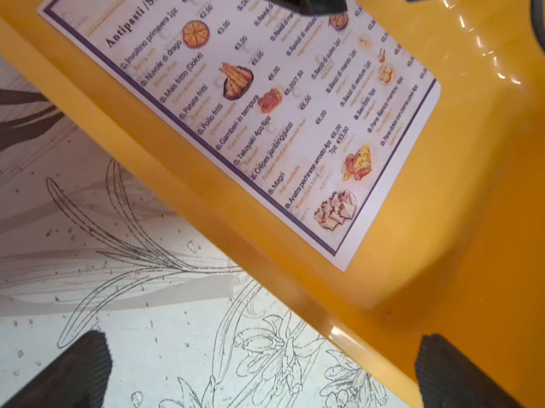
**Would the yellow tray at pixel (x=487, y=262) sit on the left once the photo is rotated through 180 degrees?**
Yes

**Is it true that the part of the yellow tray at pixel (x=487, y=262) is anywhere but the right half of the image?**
No

